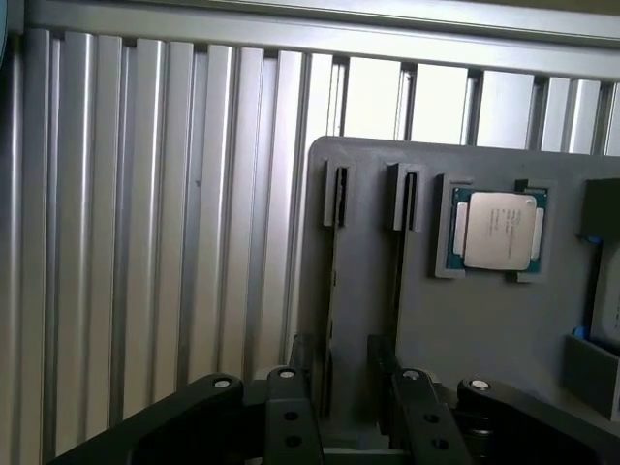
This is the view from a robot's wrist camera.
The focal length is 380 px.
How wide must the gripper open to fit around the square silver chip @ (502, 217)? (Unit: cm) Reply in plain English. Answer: I'd say 3.8 cm.
